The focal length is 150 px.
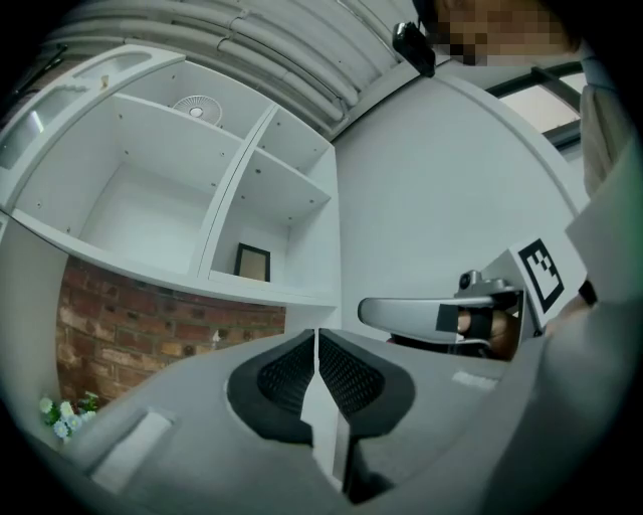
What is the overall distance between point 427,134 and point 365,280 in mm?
852

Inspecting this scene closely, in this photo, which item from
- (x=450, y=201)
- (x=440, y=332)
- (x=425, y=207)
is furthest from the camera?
(x=425, y=207)

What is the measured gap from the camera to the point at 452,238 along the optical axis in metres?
0.445

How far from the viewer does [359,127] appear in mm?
1043

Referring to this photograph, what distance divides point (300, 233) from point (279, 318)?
1.086ft

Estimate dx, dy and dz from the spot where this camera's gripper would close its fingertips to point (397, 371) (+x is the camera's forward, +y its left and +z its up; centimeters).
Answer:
(-5.9, -2.5, 0.4)

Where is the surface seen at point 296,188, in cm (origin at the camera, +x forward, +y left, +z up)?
(41.6, 6.8, 19.3)

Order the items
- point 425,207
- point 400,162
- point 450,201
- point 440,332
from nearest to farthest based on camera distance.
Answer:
point 440,332 → point 450,201 → point 425,207 → point 400,162

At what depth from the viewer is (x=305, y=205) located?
1.595 feet

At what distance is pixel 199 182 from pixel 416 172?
2.892 feet

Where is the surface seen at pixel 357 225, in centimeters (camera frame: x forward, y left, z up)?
(80.9, -20.2, 16.1)

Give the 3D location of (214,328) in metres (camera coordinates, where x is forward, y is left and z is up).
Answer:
(0.388, 0.328, -0.228)

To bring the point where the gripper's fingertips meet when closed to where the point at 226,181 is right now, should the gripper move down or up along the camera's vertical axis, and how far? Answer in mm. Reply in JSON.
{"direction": "up", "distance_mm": 189}

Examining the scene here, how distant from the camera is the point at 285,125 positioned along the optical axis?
18.55 inches

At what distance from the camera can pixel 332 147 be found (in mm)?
578

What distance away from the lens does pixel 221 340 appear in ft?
1.284

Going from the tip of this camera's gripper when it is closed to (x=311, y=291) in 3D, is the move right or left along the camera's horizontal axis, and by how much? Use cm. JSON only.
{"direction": "left", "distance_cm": 2.6}

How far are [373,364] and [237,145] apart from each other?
0.433 metres

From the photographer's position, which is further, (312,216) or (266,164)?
(312,216)

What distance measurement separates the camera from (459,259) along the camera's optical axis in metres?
0.413

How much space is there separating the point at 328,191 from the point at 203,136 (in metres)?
0.362

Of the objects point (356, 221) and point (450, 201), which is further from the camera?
point (356, 221)

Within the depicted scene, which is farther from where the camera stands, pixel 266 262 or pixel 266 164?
pixel 266 262

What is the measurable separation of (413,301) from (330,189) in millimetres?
459

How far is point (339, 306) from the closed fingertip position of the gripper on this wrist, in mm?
257

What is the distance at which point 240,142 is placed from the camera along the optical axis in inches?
10.79

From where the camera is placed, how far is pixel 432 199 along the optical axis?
0.528m
